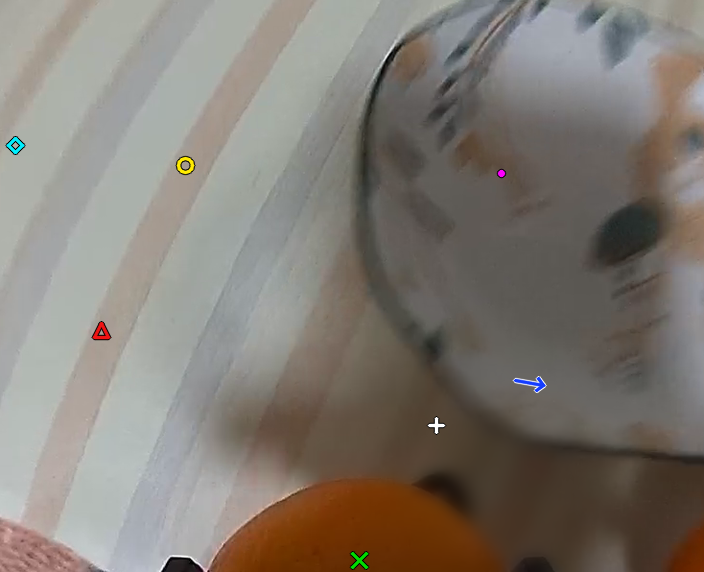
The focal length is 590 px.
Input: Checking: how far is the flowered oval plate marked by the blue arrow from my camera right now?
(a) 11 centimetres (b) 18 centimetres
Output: (b) 18 centimetres
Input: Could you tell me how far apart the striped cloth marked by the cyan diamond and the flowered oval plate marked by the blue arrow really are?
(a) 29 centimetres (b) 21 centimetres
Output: (b) 21 centimetres
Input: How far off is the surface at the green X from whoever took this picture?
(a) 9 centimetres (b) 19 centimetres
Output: (a) 9 centimetres
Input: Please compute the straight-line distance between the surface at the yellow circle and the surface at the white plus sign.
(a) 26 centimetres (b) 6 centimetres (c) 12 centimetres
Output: (c) 12 centimetres
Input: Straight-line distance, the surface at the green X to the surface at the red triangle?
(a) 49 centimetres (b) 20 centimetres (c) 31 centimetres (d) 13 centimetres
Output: (d) 13 centimetres
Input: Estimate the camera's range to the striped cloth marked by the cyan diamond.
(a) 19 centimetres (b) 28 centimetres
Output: (a) 19 centimetres
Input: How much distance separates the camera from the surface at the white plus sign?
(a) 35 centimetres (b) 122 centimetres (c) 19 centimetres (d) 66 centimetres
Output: (c) 19 centimetres
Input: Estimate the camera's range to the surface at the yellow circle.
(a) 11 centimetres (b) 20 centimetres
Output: (b) 20 centimetres
